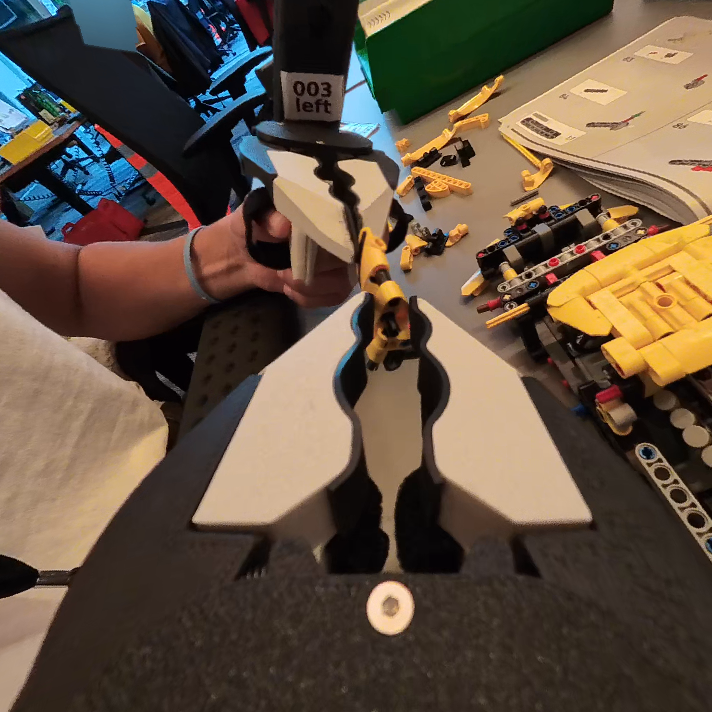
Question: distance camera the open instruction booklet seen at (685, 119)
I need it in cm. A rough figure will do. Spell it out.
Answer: Twenty-five centimetres

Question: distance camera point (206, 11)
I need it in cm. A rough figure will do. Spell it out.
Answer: Four hundred sixty-seven centimetres

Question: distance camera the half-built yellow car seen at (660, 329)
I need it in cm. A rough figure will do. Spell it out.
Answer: Thirteen centimetres

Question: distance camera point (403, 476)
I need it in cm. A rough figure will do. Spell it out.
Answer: Twenty-two centimetres

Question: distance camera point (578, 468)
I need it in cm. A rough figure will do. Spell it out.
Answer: Seven centimetres

